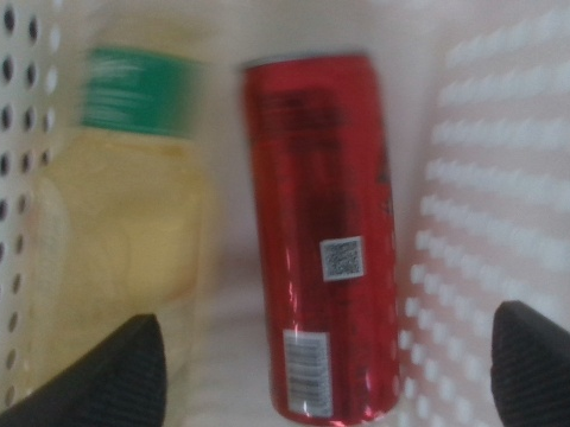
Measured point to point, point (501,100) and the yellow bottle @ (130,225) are 15.6 cm apart.
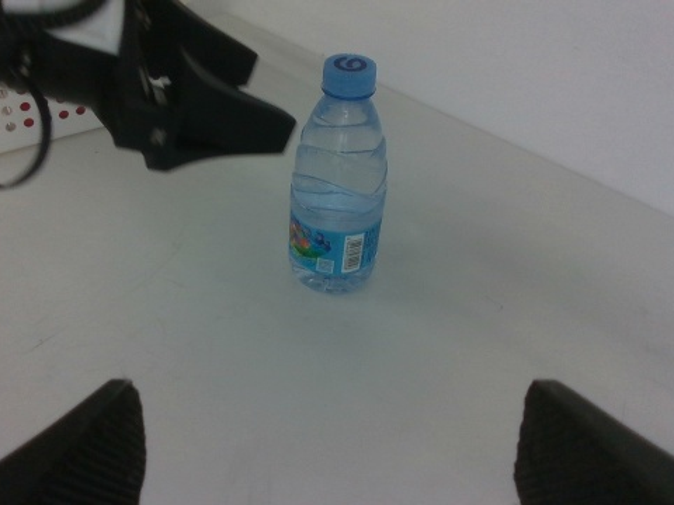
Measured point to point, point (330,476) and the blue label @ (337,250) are 14.2 cm apart.
